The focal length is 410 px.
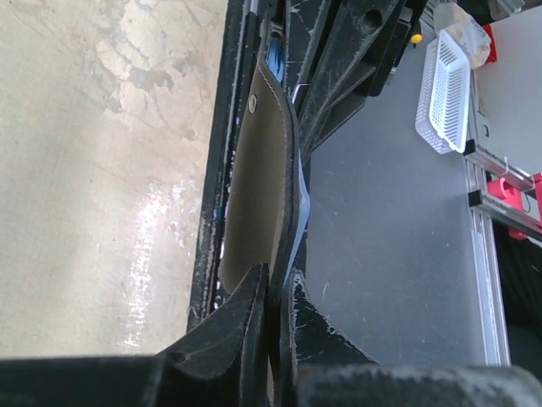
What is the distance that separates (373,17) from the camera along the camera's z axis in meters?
0.169

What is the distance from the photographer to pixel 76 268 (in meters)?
0.352

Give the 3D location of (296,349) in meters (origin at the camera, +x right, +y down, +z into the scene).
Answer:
(0.005, 0.027, 0.077)

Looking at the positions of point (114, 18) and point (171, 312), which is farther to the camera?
point (114, 18)

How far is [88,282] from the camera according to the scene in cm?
35.4

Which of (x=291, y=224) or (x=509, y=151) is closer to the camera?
(x=291, y=224)

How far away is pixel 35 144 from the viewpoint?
0.361 m

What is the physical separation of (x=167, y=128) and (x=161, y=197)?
77mm

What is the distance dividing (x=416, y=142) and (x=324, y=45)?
590 millimetres

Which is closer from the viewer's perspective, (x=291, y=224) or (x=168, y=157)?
(x=291, y=224)

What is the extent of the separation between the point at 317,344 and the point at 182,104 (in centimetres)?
41.9

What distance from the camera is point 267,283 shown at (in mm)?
124

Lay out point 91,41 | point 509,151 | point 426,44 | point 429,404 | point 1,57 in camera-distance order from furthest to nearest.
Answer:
point 509,151
point 426,44
point 91,41
point 1,57
point 429,404

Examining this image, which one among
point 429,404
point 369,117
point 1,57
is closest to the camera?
point 429,404

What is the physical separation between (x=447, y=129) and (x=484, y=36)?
1.048 feet

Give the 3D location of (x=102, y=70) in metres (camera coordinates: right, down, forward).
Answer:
(-0.165, -0.131, 0.416)

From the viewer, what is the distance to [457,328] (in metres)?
0.635

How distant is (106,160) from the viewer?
39.3 cm

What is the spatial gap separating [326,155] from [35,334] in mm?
390

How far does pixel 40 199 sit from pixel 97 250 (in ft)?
0.203

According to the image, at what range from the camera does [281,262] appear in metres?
0.109

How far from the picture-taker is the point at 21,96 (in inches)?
14.39

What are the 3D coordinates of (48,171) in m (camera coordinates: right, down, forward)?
(-0.189, -0.027, 0.361)
